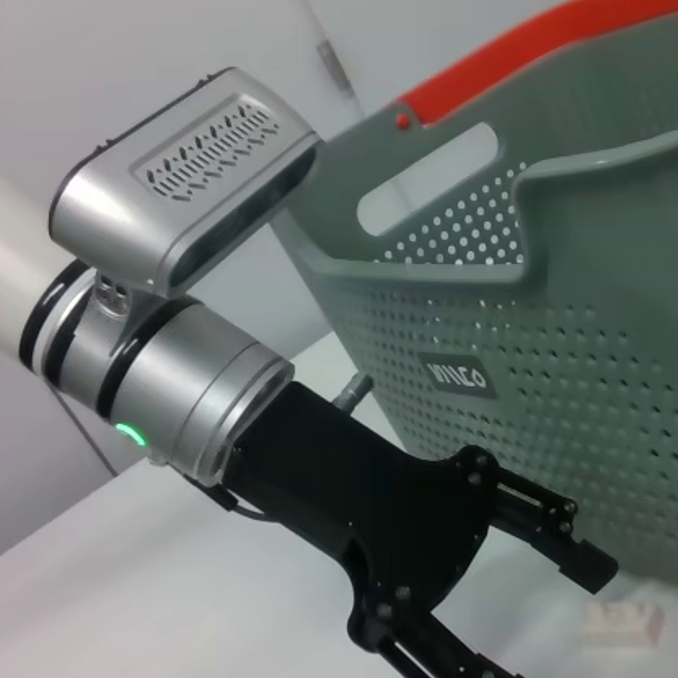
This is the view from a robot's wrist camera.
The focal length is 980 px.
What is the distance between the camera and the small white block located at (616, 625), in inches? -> 16.1 inches.
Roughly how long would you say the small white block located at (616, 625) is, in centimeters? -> 3.4 centimeters.
